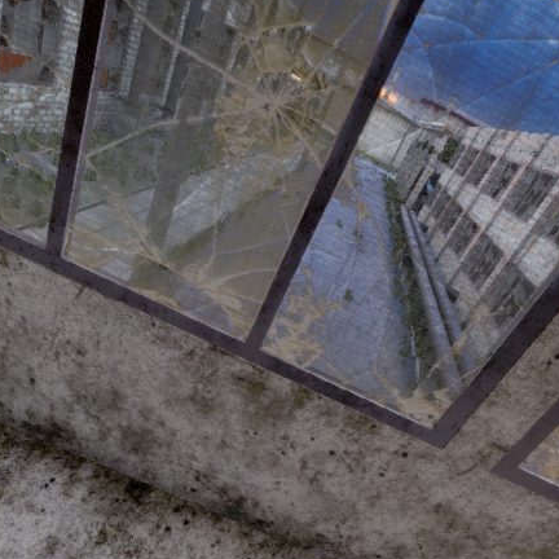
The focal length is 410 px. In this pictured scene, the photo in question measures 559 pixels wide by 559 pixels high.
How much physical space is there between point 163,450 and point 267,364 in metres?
0.63

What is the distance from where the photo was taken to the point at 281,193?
86.9ft

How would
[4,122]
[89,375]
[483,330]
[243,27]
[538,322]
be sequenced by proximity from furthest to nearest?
[243,27] → [4,122] → [483,330] → [89,375] → [538,322]

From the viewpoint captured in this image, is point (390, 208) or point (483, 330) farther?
point (390, 208)

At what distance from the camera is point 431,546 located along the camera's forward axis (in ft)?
5.22

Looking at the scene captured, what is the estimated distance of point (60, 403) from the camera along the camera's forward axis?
1702mm

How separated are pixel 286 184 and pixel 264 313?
2859cm

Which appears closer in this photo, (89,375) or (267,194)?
(89,375)

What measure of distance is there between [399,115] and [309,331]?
214 feet

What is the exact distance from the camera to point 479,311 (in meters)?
16.4

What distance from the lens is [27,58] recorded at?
20.3 meters

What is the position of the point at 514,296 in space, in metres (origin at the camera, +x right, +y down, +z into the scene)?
(14.36, 1.07, 23.81)

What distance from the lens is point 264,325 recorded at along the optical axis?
1.39m

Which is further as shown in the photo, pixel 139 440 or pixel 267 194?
pixel 267 194

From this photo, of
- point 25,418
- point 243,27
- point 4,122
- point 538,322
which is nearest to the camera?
point 538,322

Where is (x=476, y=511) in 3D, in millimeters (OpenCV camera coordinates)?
(776, 913, 1478)

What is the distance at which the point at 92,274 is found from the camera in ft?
4.79

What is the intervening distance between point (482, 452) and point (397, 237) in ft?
92.3

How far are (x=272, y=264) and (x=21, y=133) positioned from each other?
420 inches

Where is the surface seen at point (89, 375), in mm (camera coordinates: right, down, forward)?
(-702, 369, 1618)

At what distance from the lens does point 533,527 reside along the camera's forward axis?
4.75ft

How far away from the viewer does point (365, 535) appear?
5.38ft

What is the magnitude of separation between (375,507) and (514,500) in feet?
1.75
